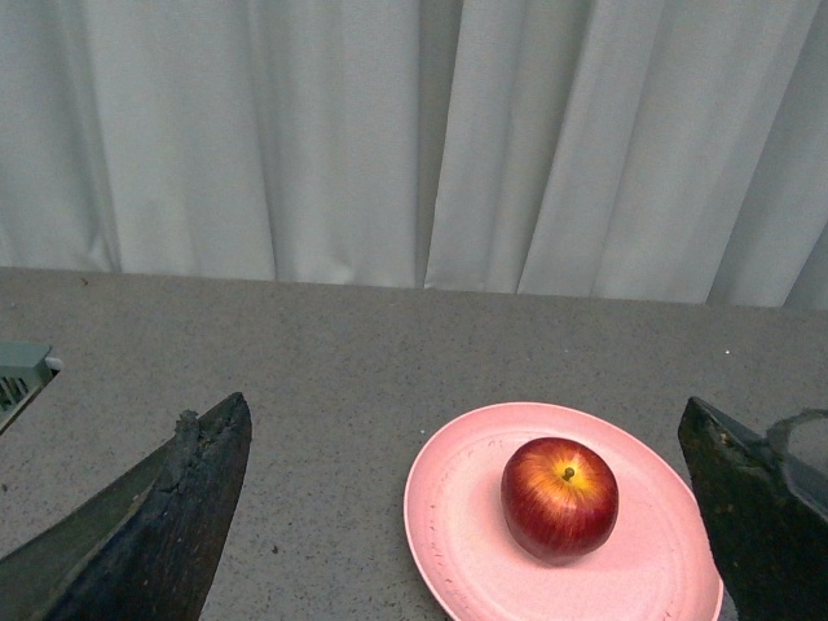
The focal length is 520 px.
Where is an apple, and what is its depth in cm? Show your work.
Position in the image: (559, 488)
Endpoints: (559, 437), (559, 563)
Size in pixels = 563 - 437 = 126 px
Physical size ≈ 8.3 cm
Depth = focal length * physical size / size in pixels = 520 * 8.3 / 126 = 34.3 cm
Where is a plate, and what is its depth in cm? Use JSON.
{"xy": [651, 572], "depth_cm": 36.7}
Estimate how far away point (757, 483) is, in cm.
7.8
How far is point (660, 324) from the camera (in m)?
0.663
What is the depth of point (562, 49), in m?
0.546
